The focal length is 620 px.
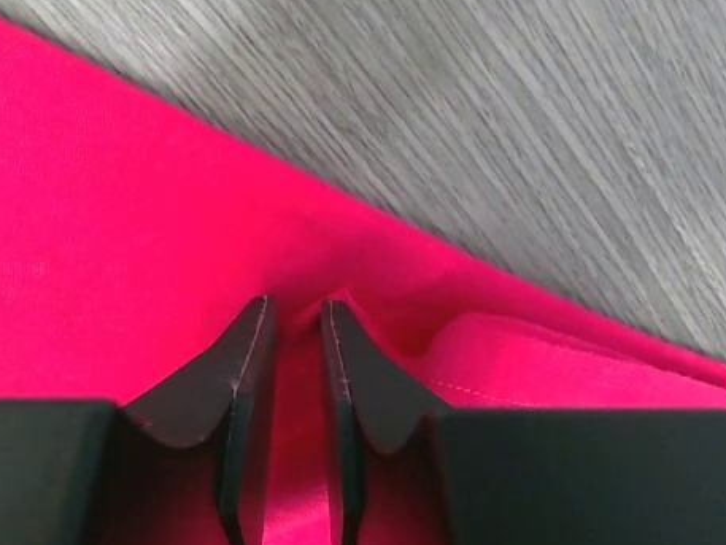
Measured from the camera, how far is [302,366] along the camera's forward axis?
15.8 cm

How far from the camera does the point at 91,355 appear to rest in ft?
0.481

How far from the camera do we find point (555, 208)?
164mm

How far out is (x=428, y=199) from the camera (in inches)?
6.09

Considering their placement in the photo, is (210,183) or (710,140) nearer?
(210,183)

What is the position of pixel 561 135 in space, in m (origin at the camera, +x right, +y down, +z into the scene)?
(0.049, -0.034, 0.157)

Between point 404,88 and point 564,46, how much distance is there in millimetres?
40

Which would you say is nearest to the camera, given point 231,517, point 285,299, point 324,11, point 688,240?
point 231,517

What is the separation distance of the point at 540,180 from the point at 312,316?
0.067 meters

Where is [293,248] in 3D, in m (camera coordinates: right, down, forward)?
(-0.017, -0.006, 0.148)

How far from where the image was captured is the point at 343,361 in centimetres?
10.1

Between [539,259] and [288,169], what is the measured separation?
0.072 m

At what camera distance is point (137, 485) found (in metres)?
0.043

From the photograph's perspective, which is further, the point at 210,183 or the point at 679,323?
the point at 679,323

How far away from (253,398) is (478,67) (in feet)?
0.316

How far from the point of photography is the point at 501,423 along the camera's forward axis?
3.6 centimetres

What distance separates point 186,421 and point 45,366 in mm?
91

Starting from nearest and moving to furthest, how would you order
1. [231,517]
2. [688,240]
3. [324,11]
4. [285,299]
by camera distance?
[231,517] < [324,11] < [285,299] < [688,240]

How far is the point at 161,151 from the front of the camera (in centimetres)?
13.3

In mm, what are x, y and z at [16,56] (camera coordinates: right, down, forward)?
(-70, -44, 118)

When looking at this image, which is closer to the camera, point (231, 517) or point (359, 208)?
point (231, 517)

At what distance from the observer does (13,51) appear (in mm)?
117

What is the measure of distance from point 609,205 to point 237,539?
0.132 metres
